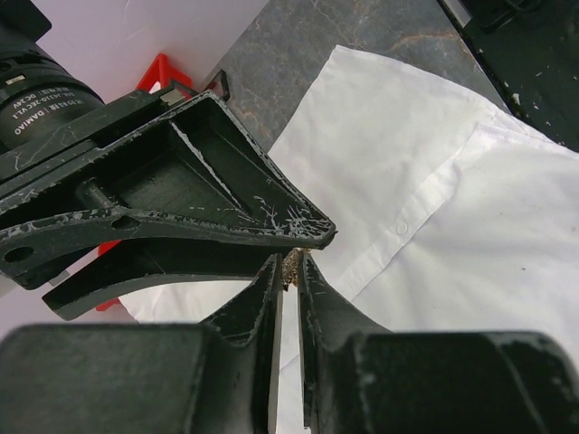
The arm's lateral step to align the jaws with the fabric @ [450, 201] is 136 mm right.
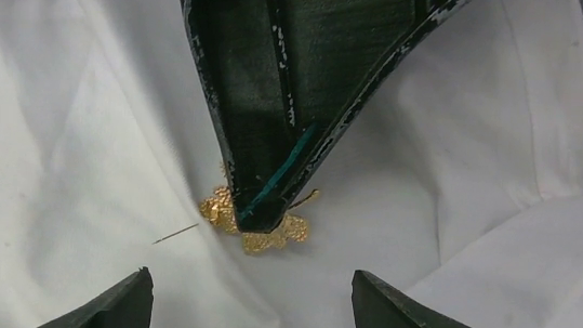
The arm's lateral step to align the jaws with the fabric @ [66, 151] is 79 mm left.
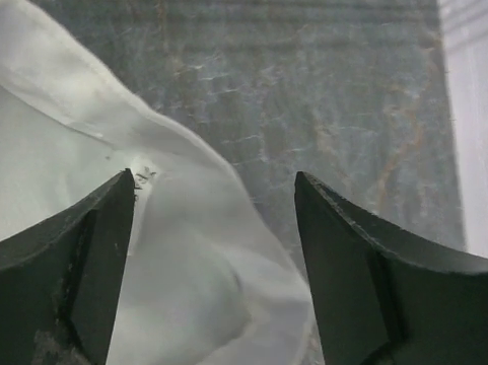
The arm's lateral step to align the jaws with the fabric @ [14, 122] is 74 mm left.
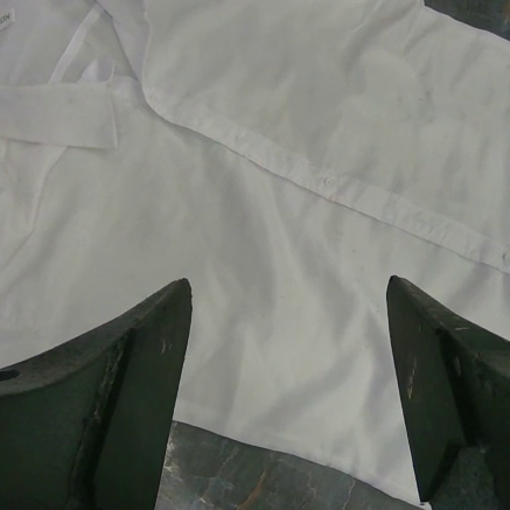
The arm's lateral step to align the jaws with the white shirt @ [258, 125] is 27 mm left.
